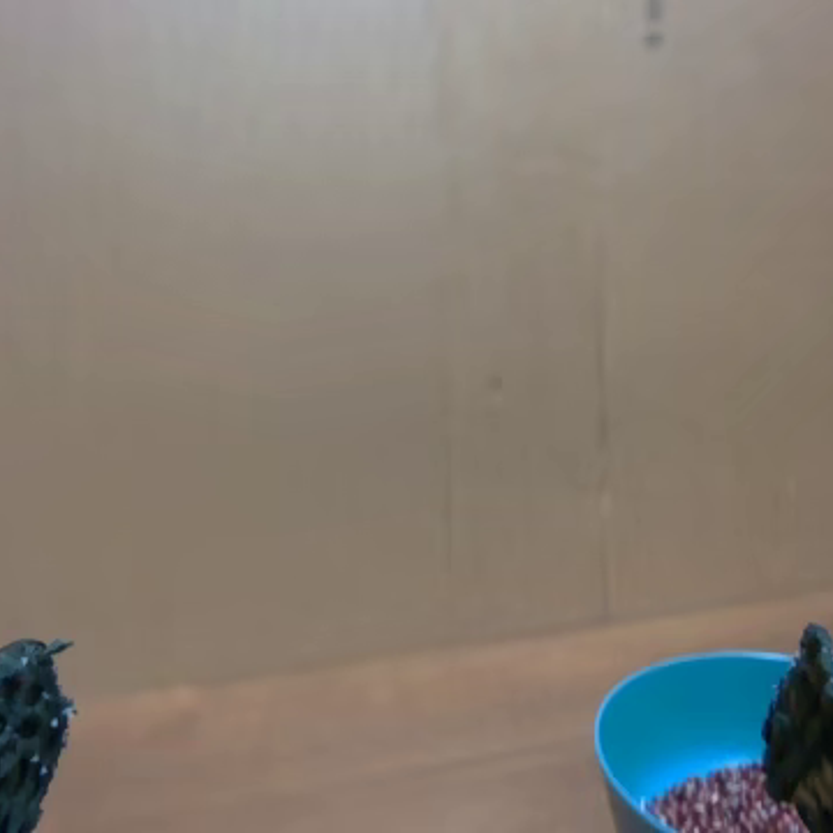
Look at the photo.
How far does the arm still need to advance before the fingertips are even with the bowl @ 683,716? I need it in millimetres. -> approx. 225 millimetres
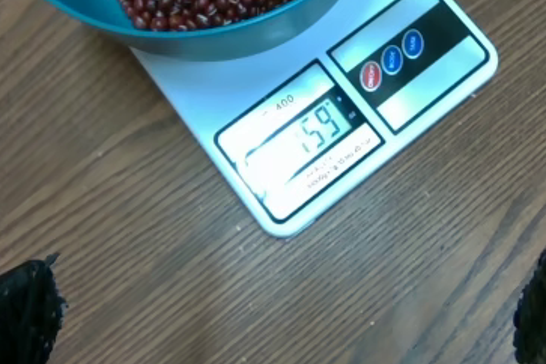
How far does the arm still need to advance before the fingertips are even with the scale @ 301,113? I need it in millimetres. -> approx. 153 millimetres
